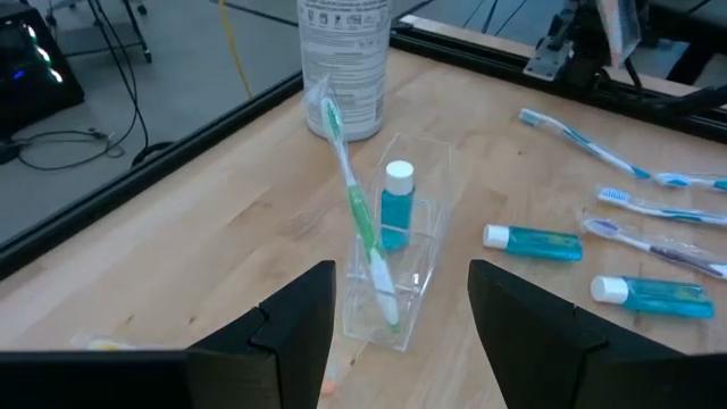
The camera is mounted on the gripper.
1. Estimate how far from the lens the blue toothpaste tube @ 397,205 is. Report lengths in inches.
12.4 inches
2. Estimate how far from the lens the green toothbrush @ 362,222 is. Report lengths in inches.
10.6 inches
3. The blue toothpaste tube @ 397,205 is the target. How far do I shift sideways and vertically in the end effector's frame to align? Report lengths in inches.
right 0.6 inches, then down 1.9 inches
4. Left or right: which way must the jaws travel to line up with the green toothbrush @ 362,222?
left
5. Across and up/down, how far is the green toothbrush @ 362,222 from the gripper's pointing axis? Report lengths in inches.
left 0.5 inches, then down 1.8 inches
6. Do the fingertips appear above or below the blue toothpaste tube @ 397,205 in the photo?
below
